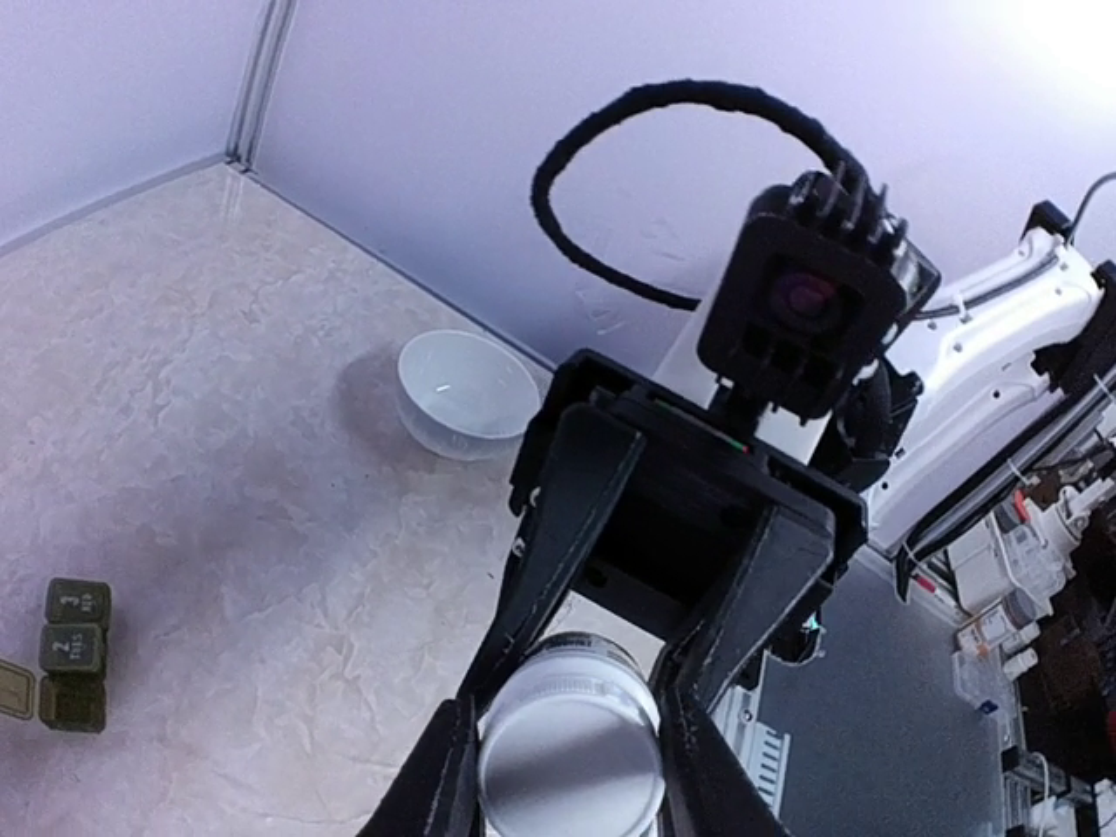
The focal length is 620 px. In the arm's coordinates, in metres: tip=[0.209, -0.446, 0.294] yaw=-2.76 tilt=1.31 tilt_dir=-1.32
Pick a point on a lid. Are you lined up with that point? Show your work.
Lid: at (571, 762)
Spot straight below the gripper: (567, 724)
Gap right in the image ≈ -0.004 m
Gap up in the image ≈ -0.009 m
Image right, in the arm's axes = (cos(yaw), sin(yaw)) = (cos(-2.76), sin(-2.76)) = (-0.928, -0.372)
Image up, in the arm's axes = (-sin(yaw), cos(yaw)) = (0.372, -0.928)
Move = gap right * image right + gap up * image up = -0.004 * (-0.928, -0.372) + (-0.009) * (0.372, -0.928) = (0.000, 0.010) m
Target = tip + move = (0.209, -0.446) + (0.000, 0.010) = (0.209, -0.436) m
Length of the move = sqrt(0.000^2 + 0.010^2) = 0.010 m
Lined up (within 0.02 m)? 0.010 < 0.02, so yes
